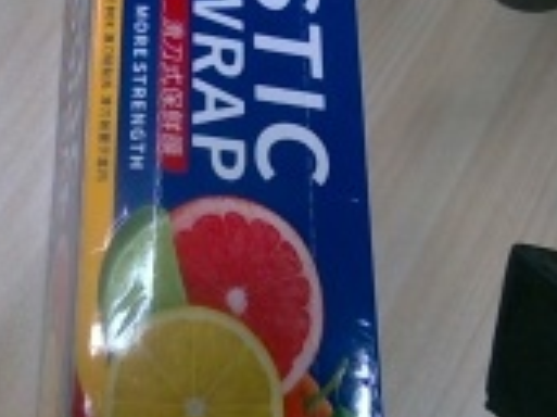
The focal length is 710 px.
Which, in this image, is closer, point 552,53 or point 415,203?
point 415,203

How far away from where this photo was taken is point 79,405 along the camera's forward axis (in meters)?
0.099

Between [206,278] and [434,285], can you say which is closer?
[206,278]

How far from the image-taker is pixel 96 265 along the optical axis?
0.348ft

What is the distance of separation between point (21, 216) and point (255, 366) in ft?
0.253

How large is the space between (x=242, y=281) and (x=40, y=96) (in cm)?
8.6

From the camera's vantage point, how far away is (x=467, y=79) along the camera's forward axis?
221 mm

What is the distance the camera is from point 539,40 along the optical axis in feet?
0.776

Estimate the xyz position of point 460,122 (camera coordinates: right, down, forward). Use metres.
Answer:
(0.049, -0.024, 0.216)

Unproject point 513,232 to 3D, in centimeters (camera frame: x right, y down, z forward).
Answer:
(6.2, 0.7, 21.1)

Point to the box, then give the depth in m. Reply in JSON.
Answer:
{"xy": [216, 171], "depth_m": 0.118}

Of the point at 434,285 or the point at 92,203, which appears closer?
the point at 92,203

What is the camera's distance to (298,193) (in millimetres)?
122

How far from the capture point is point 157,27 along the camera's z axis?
4.84 inches

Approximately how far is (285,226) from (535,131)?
0.129 metres

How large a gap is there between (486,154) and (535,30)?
0.048 meters

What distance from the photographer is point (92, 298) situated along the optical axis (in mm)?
104

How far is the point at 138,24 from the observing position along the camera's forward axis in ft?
0.401
